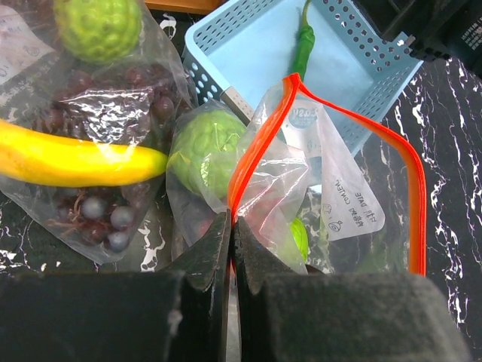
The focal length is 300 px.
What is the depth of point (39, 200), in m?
0.229
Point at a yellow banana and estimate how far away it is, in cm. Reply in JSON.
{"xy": [34, 157], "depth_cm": 20.7}
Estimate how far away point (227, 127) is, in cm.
24.2
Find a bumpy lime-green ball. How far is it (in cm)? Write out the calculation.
Location: (99, 30)
Opposite edges: (59, 31), (139, 31)
Size in pixels = 139 - 59 = 80 px
Actual size ≈ 6.9 cm
Distance from the camera = focal length · actual size / size in pixels = 300 · 6.9 / 80 = 25.9 cm
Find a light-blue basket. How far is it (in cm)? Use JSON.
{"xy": [242, 47], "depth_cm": 39.3}
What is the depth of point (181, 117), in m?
0.270
